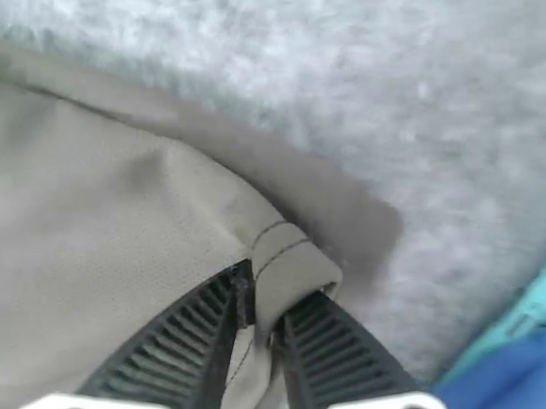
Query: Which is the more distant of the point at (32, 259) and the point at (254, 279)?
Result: I'd go with the point at (32, 259).
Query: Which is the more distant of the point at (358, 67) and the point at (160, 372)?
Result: I'd go with the point at (358, 67).
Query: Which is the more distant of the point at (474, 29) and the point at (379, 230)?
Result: I'd go with the point at (379, 230).
